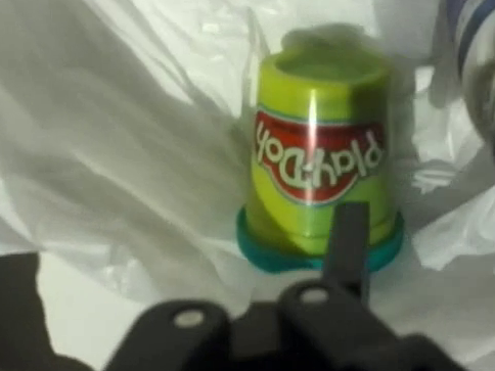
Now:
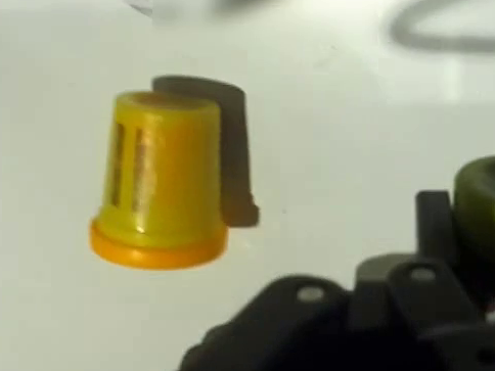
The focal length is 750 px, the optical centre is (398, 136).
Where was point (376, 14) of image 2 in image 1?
out of view
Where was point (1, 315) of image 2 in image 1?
out of view
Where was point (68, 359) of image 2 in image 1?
out of view
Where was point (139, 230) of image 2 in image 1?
out of view
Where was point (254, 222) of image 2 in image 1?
out of view
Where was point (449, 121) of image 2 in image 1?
out of view
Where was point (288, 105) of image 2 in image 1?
out of view
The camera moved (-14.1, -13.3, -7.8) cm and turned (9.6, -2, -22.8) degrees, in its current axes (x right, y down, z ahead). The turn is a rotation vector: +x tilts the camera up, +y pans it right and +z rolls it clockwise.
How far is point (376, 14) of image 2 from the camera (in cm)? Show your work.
In image 1: out of view, so can't triangulate
Depth ≈ 27.0 cm
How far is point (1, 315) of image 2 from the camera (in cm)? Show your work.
In image 1: out of view, so can't triangulate
Depth ≈ 34.9 cm
